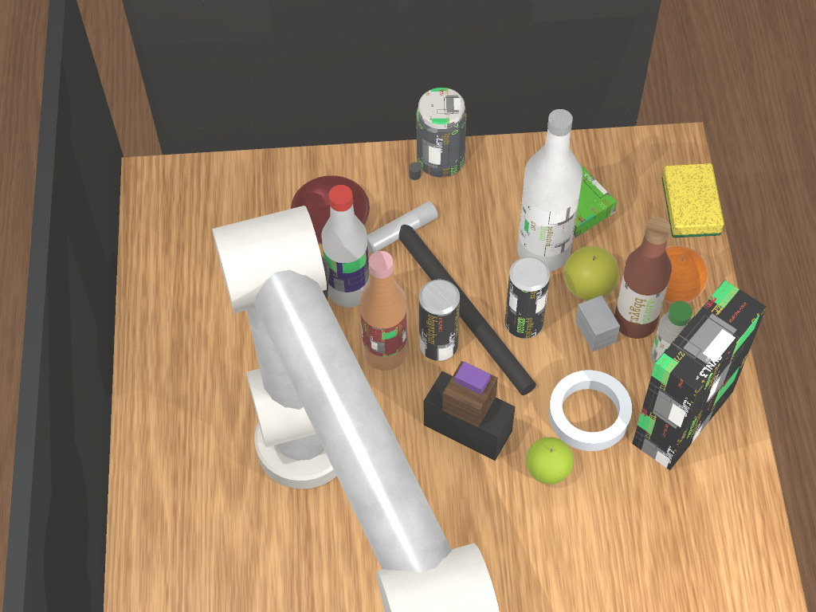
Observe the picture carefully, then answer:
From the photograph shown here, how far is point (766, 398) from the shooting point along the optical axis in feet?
9.887

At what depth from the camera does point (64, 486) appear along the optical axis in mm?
1637

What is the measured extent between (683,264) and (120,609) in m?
0.865

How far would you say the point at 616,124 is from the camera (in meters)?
2.775

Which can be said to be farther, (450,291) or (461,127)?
(461,127)

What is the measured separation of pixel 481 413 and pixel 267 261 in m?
0.420

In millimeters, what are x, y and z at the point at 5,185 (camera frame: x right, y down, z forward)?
(-914, -274, 3309)

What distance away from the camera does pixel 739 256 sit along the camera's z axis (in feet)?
10.463

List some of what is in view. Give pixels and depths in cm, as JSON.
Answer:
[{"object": "block", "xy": [597, 323], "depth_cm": 196.1}]

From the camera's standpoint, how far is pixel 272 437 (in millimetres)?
1772

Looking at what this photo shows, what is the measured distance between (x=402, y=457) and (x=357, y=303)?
54.8 centimetres

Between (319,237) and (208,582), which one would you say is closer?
(208,582)

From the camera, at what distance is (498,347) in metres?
1.970

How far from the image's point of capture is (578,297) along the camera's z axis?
6.605 ft

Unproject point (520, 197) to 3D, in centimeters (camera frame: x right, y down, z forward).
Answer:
(16.4, -15.9, 212.5)

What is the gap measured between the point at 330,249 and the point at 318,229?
183 millimetres

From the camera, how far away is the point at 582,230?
208.5cm

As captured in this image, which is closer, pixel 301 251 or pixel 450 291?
pixel 301 251
